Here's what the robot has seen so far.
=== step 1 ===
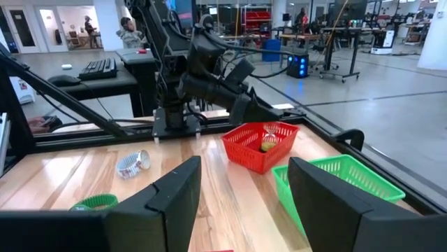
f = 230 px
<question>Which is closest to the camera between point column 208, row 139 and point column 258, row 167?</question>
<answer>point column 258, row 167</answer>
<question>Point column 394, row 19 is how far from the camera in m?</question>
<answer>roughly 4.96 m</answer>
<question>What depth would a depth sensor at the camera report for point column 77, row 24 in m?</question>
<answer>roughly 4.23 m</answer>
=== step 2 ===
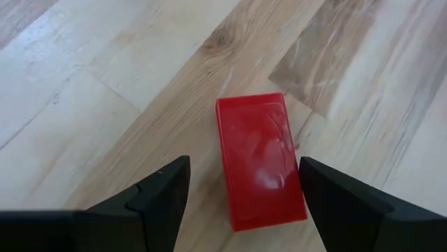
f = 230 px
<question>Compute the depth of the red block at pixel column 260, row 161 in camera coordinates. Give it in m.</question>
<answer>roughly 0.11 m</answer>
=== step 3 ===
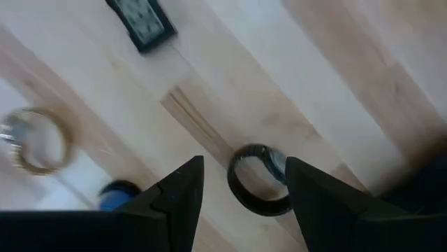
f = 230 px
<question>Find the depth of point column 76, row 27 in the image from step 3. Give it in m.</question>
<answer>roughly 0.19 m</answer>
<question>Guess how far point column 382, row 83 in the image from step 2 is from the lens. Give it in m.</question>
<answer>roughly 0.14 m</answer>
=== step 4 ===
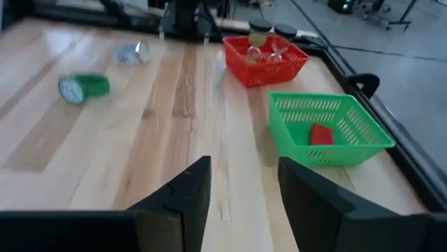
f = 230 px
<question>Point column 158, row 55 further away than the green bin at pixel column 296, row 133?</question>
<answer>yes</answer>
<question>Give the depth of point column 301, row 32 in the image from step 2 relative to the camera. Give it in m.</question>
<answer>roughly 0.14 m</answer>
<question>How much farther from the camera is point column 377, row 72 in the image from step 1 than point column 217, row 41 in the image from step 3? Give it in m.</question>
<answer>4.68 m</answer>
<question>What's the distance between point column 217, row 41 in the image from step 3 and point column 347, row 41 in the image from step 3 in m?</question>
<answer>roughly 0.11 m</answer>
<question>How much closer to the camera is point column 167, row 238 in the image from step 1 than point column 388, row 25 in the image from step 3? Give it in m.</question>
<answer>0.12 m</answer>
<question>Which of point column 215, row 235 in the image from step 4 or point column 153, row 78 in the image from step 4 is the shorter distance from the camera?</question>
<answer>point column 215, row 235 in the image from step 4</answer>
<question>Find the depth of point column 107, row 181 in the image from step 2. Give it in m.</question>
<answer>roughly 0.12 m</answer>
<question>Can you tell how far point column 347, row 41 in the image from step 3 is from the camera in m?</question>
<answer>roughly 0.19 m</answer>
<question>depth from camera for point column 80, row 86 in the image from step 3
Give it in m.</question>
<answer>roughly 0.21 m</answer>
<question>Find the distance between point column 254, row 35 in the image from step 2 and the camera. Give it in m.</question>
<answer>roughly 0.14 m</answer>
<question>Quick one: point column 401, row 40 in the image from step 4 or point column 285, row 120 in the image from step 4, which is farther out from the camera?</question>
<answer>point column 401, row 40 in the image from step 4</answer>
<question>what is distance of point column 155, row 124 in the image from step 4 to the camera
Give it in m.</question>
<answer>roughly 0.34 m</answer>
